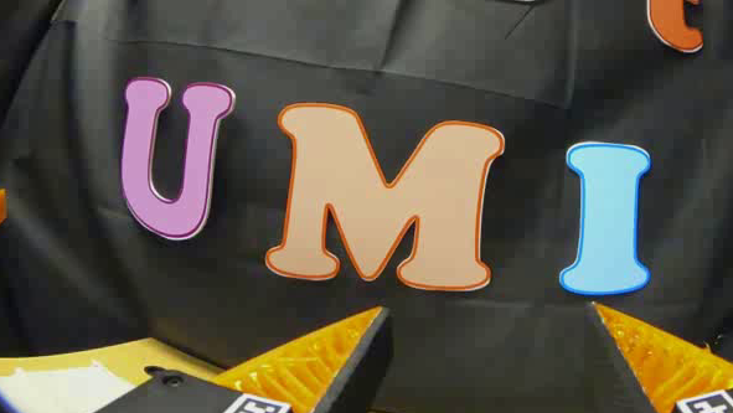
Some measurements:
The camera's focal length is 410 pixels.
the spot at pixel x=638, y=393/the spot at pixel x=201, y=204 farther from lens - The spot at pixel x=201, y=204.
the spot at pixel x=251, y=283 distance from viewpoint - 674mm.
measured depth of the spot at pixel x=161, y=117 - 677mm.
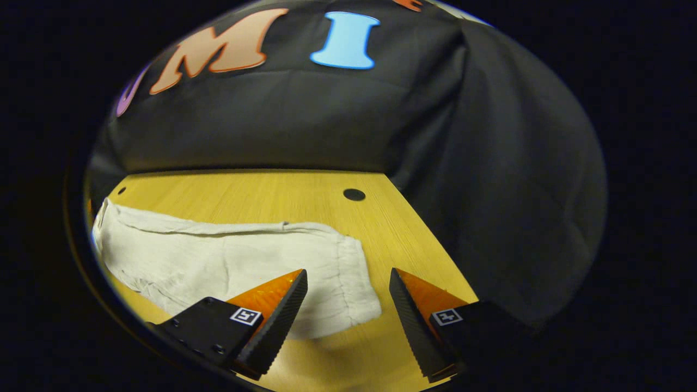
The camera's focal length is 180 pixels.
the spot at pixel x=393, y=322/the spot at pixel x=469, y=289 farther from lens - The spot at pixel x=469, y=289.
the gathered waist seen at x=356, y=283 distance from viewpoint - 197mm.
measured depth of the spot at pixel x=226, y=136 - 402mm.
